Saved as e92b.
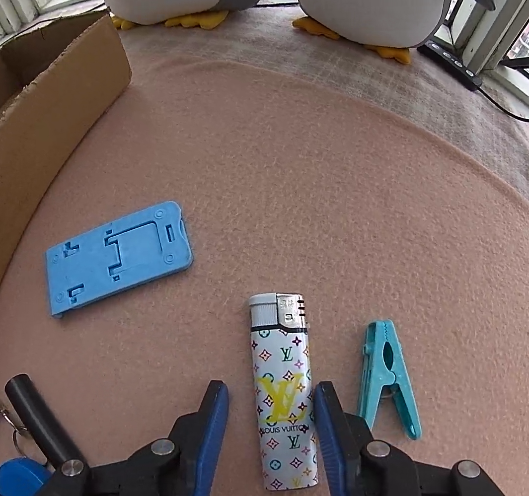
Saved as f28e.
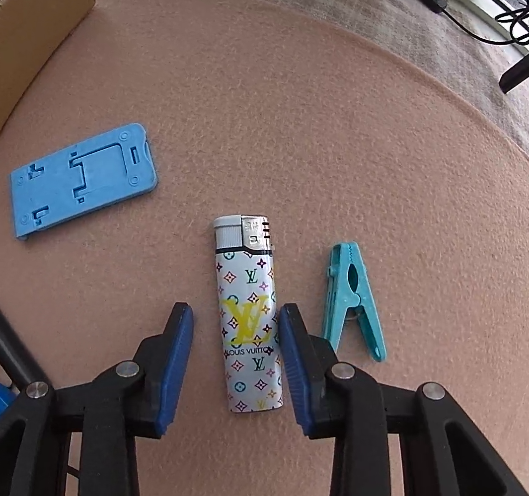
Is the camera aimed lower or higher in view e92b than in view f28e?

higher

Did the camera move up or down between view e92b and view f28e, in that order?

down

